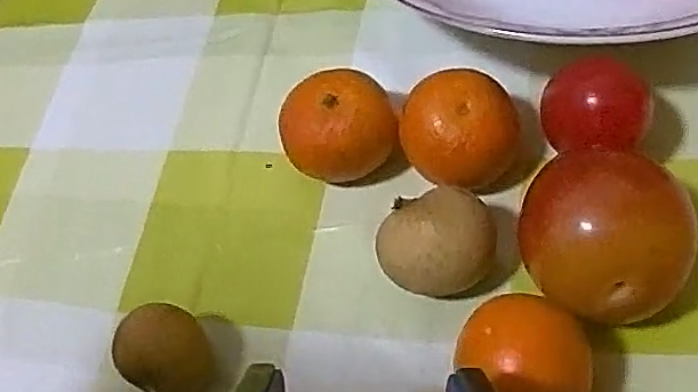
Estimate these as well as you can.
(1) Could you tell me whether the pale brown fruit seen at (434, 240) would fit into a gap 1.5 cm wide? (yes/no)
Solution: No
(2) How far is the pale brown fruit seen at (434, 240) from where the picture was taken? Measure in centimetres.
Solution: Depth: 20.1 cm.
